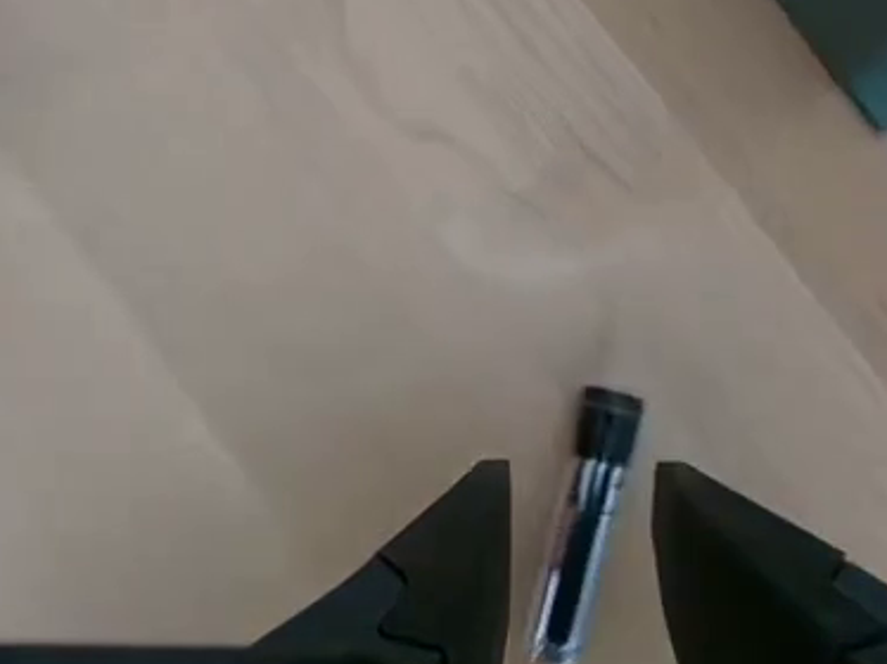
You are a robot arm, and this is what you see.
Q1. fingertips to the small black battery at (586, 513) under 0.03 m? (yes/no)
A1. yes

